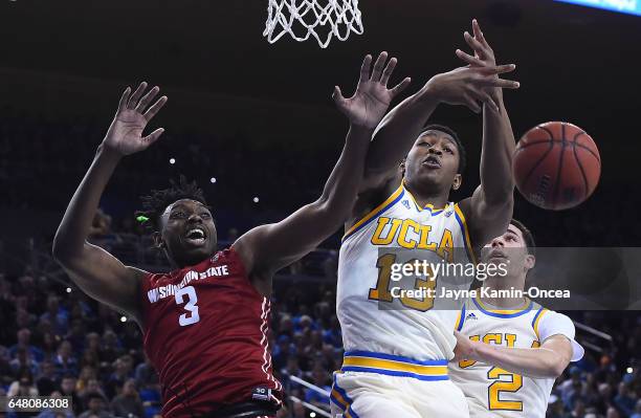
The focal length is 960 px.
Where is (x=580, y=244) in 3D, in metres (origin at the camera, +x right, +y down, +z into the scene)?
(5.16, 0.71, 19.05)

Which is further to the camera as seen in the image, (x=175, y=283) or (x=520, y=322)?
(x=520, y=322)

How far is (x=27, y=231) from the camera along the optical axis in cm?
1535

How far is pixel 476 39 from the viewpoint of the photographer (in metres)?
4.01

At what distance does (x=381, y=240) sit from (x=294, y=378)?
5.56 m

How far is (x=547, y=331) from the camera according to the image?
5.16m

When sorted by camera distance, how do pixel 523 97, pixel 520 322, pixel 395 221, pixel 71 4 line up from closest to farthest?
pixel 395 221
pixel 520 322
pixel 71 4
pixel 523 97

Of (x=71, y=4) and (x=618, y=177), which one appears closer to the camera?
(x=71, y=4)

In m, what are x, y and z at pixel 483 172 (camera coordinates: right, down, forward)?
(0.75, -0.17, 4.43)

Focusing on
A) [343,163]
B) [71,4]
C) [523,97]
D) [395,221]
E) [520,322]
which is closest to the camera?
[343,163]

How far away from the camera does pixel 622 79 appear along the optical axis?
18219mm

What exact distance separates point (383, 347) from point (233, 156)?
45.9ft

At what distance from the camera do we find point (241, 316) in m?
4.05

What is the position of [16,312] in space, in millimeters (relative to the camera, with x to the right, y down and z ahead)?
(-3443, 1173, 10875)

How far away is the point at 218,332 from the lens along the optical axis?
3.99 meters

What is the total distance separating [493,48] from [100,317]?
882 centimetres

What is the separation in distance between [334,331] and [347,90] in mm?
5852

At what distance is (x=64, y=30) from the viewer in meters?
16.2

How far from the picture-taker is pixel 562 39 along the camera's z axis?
1655 cm

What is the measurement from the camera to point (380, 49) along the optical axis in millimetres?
16484

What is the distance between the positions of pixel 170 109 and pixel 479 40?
15.3 meters

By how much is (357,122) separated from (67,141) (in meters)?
13.8
